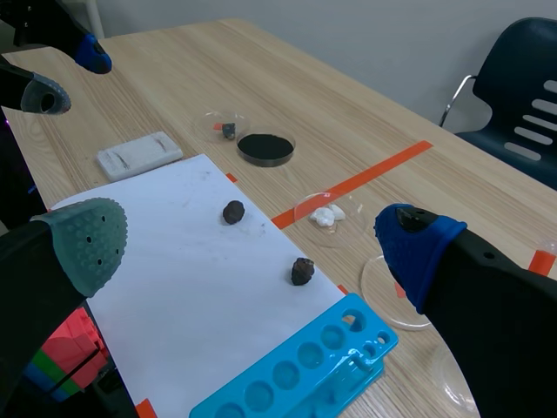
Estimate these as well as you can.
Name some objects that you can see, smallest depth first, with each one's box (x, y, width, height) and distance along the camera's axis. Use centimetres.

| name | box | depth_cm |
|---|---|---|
| blue test tube rack | [189, 293, 209, 125] | 23.0 |
| clear petri dish | [432, 343, 48, 73] | 30.6 |
| white paper sheet | [56, 155, 287, 263] | 34.6 |
| dark brown lump | [292, 258, 23, 28] | 35.3 |
| clear petri dish | [360, 254, 71, 77] | 36.7 |
| dark brown lump | [223, 200, 22, 25] | 40.4 |
| clear petri dish | [293, 192, 77, 55] | 41.7 |
| white cotton ball | [310, 207, 24, 19] | 41.7 |
| white cotton ball | [329, 204, 17, 16] | 42.7 |
| white rectangular block | [97, 131, 86, 51] | 47.3 |
| dark brown lump | [222, 123, 14, 17] | 51.8 |
| clear petri dish | [237, 126, 59, 41] | 52.0 |
| dish of black powder | [238, 134, 56, 26] | 52.0 |
| clear petri dish | [195, 111, 56, 32] | 55.0 |
| black chair | [440, 17, 117, 173] | 95.2 |

